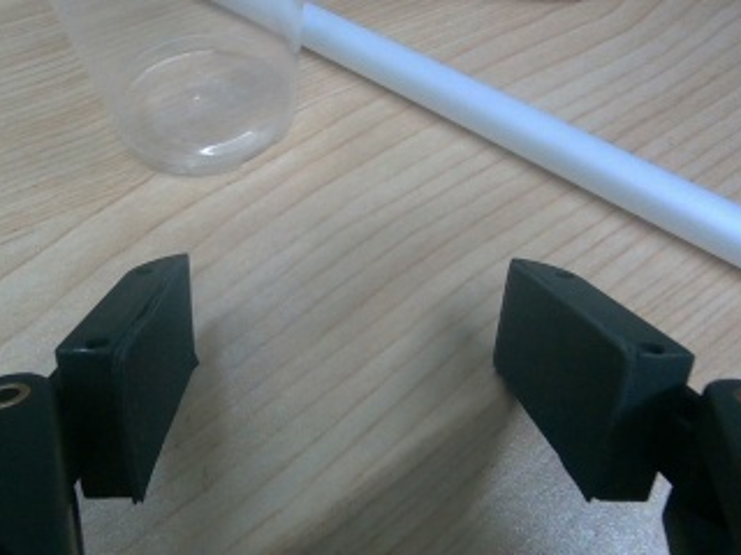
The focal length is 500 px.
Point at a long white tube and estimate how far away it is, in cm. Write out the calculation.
Location: (554, 151)
Endpoints: (540, 166), (563, 120)
Size in pixels = sqrt((563 - 540)^2 + (166 - 120)^2) = 51 px
Physical size: about 1.2 cm
Depth = focal length * physical size / size in pixels = 500 * 1.2 / 51 = 11.8 cm
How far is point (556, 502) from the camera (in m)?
0.09
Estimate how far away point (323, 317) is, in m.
0.11
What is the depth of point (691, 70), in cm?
14.9
